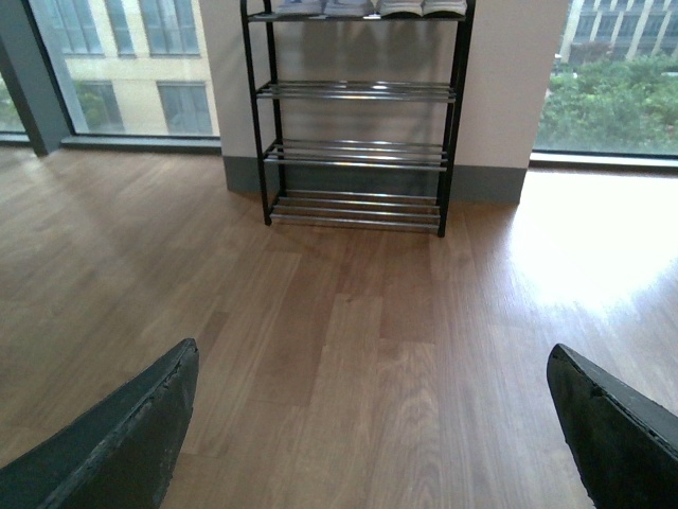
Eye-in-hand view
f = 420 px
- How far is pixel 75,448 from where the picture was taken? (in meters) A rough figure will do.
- Estimated at 0.06m.
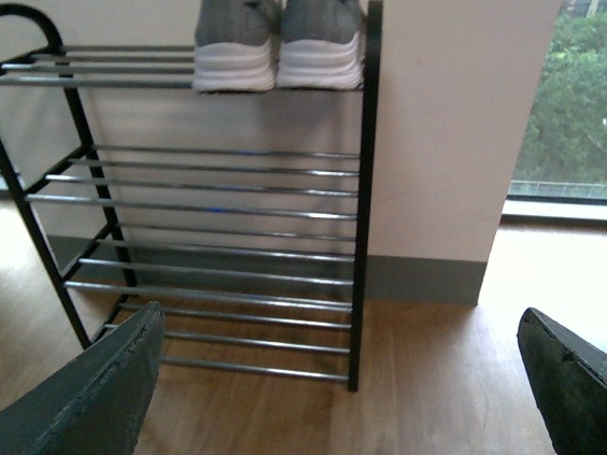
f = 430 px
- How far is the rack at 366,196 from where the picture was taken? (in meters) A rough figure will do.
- Estimated at 0.48m.
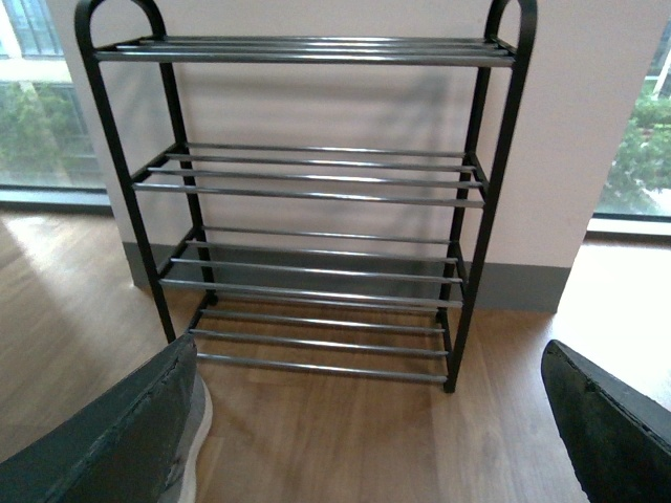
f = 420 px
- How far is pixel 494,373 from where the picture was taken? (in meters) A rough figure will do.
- Estimated at 0.73m.
